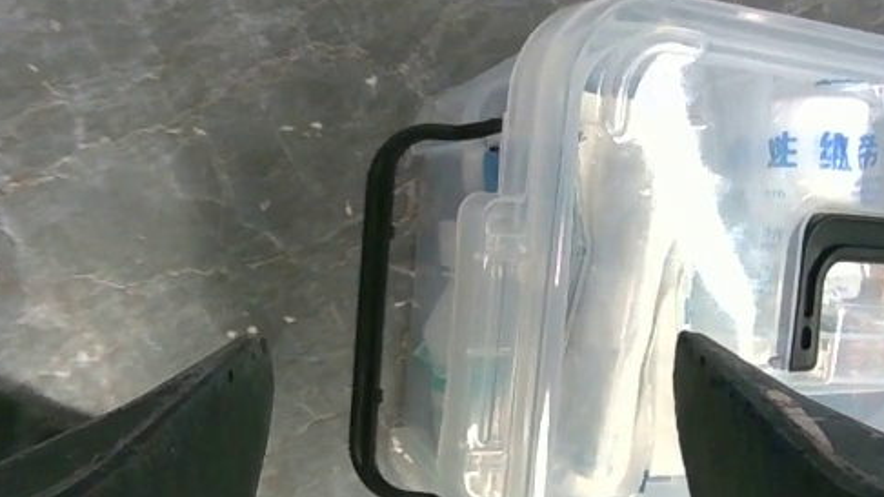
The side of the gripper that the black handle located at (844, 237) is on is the right.
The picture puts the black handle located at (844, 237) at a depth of 19.8 centimeters.
